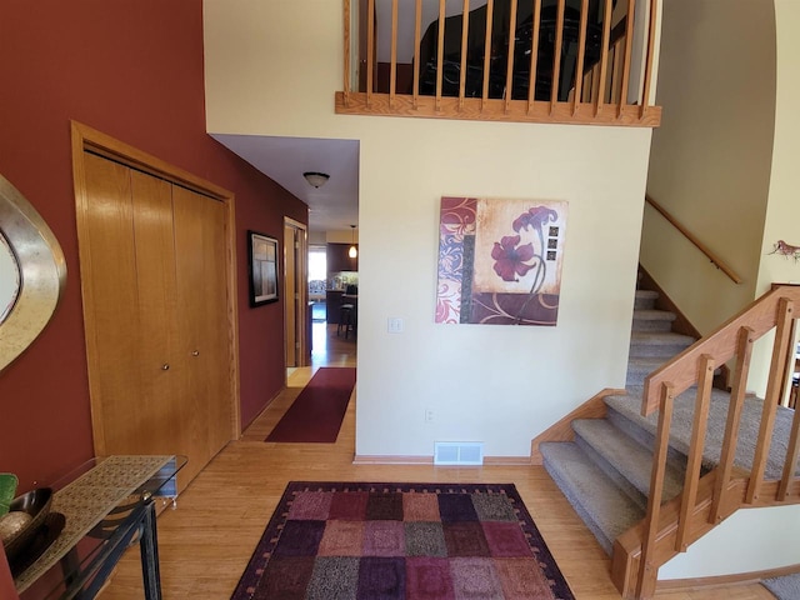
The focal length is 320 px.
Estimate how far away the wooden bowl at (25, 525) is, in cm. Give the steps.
Opposite edges: (51, 487), (2, 543)
True span ≈ 23.0 cm
Span in the image = sqrt((51 - 2)^2 + (543 - 487)^2) = 74 px
Distance from the camera = focal length * true span / span in the image = 320 * 23.0 / 74 = 99.5 cm
